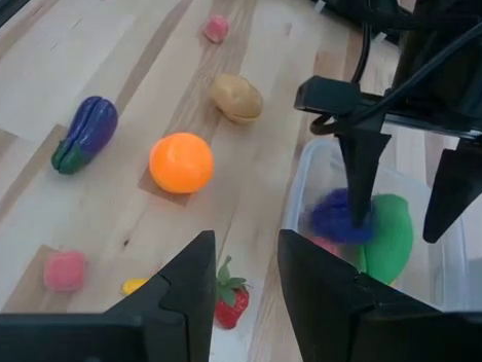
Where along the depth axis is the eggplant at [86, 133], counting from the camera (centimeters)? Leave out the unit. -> 26.8
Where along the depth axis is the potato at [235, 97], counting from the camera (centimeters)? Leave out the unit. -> 33.2
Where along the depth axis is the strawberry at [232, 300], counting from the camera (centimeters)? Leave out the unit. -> 24.4
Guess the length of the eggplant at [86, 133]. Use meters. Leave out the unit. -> 0.070
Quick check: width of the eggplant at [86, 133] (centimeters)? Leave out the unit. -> 3.0
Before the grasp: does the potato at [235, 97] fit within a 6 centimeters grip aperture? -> Yes.
